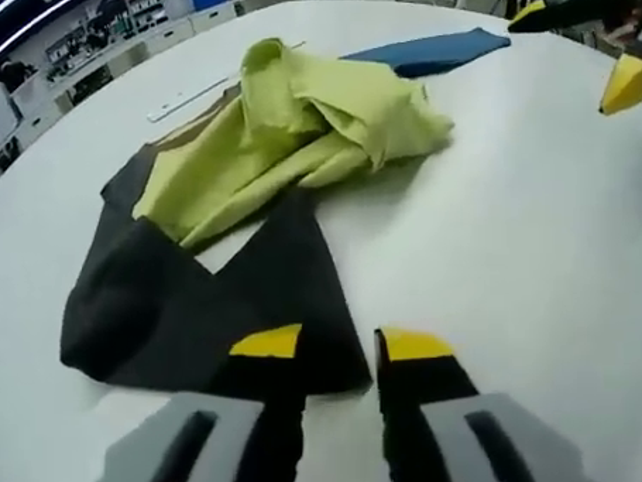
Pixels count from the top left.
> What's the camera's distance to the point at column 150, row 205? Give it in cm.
17.2 cm.
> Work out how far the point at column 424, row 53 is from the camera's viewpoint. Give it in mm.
309 mm.
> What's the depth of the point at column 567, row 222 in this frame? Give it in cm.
14.8 cm.
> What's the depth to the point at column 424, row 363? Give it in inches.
3.5 in.
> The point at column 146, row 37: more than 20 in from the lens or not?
Yes.
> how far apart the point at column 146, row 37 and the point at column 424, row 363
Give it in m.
2.495 m.
